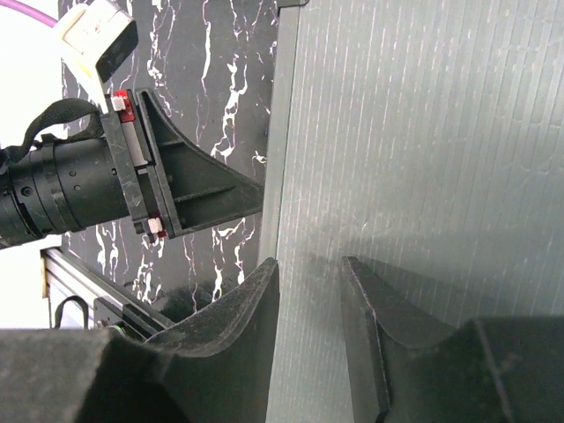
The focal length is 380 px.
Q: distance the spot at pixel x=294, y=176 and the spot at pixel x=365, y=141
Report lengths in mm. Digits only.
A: 38
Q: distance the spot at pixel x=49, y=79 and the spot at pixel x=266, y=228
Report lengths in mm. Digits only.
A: 645
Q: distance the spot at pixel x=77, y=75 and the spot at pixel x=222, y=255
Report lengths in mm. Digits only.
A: 186
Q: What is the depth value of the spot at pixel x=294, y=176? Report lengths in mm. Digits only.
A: 165
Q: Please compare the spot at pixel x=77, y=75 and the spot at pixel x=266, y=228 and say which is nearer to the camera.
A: spot at pixel x=266, y=228
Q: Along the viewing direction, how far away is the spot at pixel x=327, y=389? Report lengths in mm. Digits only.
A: 165
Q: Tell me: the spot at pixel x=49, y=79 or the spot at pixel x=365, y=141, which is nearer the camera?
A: spot at pixel x=365, y=141
